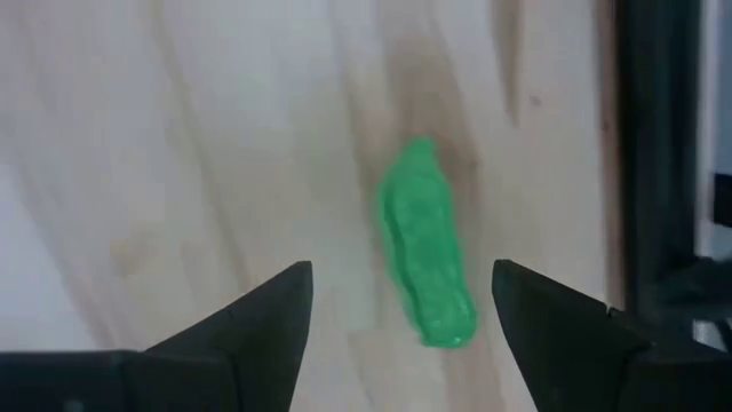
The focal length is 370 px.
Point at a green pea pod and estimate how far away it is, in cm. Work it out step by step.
Location: (423, 251)
Edge pixels: (402, 151), (443, 346)
Apparent span = sqrt((443 - 402)**2 + (346 - 151)**2) = 199 px
Real span ~ 8.4 cm
Distance = focal length * real span / apparent span = 370 * 8.4 / 199 = 15.6 cm
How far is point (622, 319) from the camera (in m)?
0.068
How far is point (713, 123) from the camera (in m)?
0.174
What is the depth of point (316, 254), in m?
0.165
